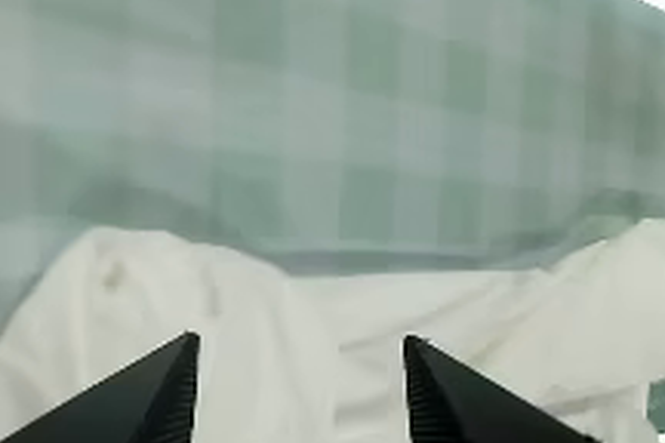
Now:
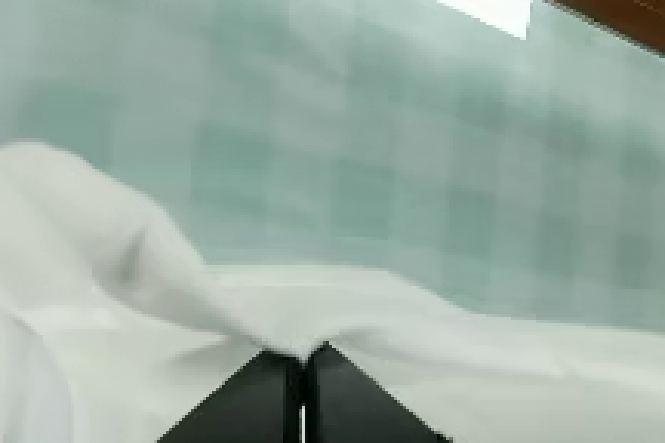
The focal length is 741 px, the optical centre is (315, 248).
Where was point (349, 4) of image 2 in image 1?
out of view
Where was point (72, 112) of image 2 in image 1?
out of view
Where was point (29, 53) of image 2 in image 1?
out of view
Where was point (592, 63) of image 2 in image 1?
out of view
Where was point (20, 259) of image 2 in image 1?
out of view
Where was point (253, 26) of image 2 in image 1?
out of view
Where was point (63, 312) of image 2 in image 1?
out of view
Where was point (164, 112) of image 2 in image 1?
out of view
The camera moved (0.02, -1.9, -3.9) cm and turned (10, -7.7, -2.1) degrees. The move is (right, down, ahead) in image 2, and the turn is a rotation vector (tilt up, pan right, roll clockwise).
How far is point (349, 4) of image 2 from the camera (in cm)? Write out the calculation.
In image 1: out of view, so can't triangulate
Estimated depth ≈ 39.4 cm
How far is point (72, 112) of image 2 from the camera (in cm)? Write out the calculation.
In image 1: out of view, so can't triangulate
Estimated depth ≈ 31.5 cm
